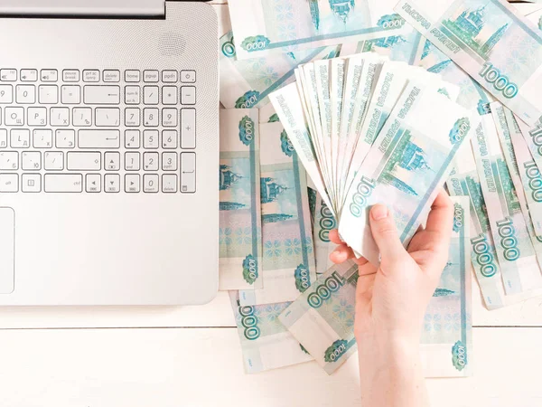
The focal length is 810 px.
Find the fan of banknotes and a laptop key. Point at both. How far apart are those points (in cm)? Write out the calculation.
Fan of banknotes: at (373, 137), depth ~ 71.9 cm
Laptop key: at (98, 138), depth ~ 69.3 cm
Offset in the image plane ~ 23.9 cm
Depth offset = 71.9 - 69.3 = 2.6 cm
Straight-line distance = sqrt(offset in the image plane**2 + depth offset**2) = sqrt(23.9**2 + 2.6**2) = 24.0 cm
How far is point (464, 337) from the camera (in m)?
0.756
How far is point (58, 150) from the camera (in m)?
0.693
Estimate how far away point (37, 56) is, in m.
0.693
